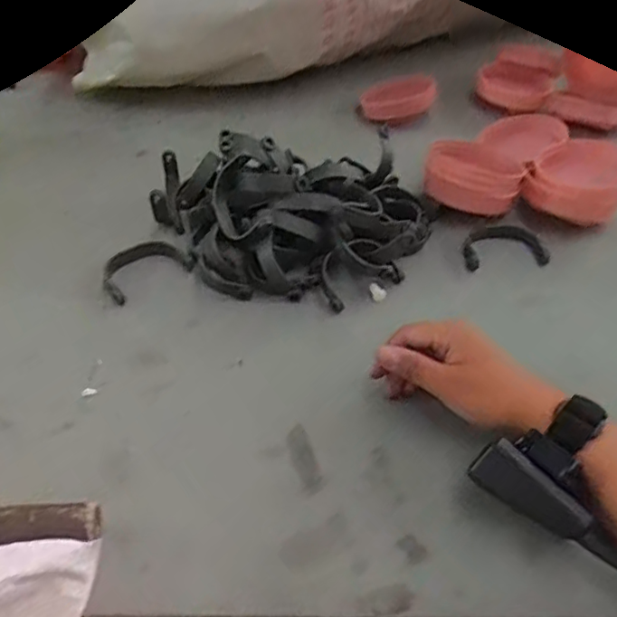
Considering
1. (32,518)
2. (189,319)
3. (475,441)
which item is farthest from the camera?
(189,319)

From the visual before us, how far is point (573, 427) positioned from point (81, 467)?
318 millimetres

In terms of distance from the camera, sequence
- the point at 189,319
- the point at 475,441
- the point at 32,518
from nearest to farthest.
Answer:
1. the point at 32,518
2. the point at 475,441
3. the point at 189,319

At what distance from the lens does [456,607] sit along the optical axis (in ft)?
1.13

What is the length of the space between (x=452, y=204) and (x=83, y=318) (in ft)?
1.16

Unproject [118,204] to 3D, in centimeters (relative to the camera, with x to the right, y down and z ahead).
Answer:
(-19.0, -10.4, 59.9)

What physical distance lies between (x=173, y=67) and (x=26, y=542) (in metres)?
0.57

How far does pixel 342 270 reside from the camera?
520mm

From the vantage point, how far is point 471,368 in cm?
40.1

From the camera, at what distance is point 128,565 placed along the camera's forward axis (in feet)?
1.19

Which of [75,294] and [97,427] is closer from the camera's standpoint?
[97,427]

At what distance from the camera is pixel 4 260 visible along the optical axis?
547 millimetres

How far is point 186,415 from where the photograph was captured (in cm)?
43.7

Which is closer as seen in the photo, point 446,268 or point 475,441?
point 475,441

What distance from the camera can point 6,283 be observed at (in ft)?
1.72

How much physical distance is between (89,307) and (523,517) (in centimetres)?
36.8

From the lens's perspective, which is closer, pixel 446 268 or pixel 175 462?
pixel 175 462

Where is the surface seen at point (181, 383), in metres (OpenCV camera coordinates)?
(-0.097, 0.057, 0.457)

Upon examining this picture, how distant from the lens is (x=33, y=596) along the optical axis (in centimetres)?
33.0

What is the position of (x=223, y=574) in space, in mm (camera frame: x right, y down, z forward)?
(-51, 161, 365)

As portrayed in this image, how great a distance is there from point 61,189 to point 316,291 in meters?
0.31

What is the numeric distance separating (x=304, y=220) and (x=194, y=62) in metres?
0.33

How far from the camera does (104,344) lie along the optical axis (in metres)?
0.48
